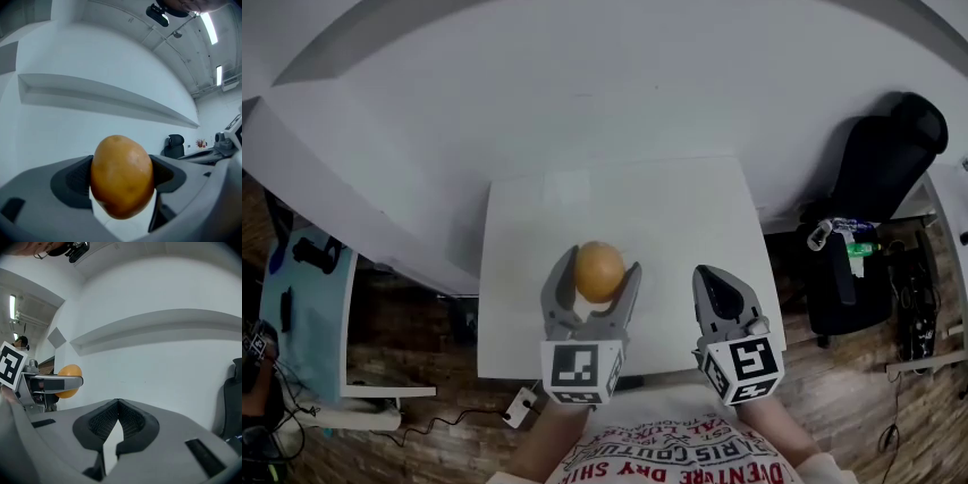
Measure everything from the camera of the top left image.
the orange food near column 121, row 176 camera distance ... 0.062 meters
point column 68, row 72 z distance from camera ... 0.310 meters
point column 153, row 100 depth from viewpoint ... 0.611 meters
